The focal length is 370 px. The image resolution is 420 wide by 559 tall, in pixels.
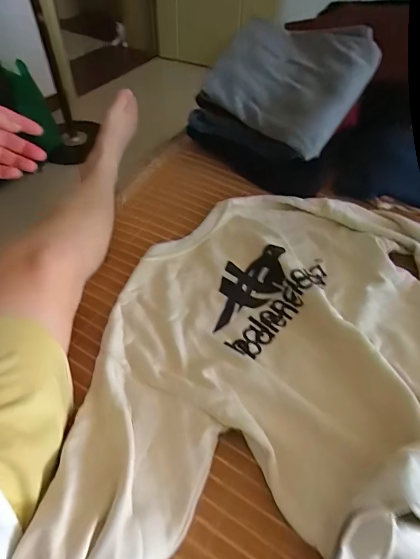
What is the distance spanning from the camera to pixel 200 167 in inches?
30.48

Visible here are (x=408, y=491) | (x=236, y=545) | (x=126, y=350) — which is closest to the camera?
(x=408, y=491)

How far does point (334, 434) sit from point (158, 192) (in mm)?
541

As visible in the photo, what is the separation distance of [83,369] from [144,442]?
146 mm

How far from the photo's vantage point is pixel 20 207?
1.582 metres

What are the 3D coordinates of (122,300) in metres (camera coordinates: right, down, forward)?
(-0.136, 0.033, 0.573)

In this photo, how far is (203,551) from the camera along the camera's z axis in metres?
0.388

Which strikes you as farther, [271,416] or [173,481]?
[271,416]

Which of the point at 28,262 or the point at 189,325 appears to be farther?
the point at 189,325

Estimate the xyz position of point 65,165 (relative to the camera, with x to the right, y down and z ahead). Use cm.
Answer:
(-60.2, -47.9, 153.4)

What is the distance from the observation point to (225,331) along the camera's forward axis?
548 millimetres

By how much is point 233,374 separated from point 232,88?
0.511 meters

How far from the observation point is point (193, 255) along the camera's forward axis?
2.053ft

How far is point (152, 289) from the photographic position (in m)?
0.587

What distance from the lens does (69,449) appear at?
41.3 centimetres

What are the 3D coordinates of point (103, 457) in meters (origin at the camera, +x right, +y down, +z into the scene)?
(-0.116, 0.195, 0.400)

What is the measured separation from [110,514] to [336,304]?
16.11 inches

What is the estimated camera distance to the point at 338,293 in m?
0.583

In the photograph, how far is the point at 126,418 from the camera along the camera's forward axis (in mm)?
437

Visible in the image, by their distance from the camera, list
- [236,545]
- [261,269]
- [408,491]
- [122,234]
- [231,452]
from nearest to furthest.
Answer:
[408,491], [236,545], [231,452], [261,269], [122,234]

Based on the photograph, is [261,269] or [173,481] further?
[261,269]

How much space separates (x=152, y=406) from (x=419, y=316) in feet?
1.318

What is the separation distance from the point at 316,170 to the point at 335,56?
0.204 metres
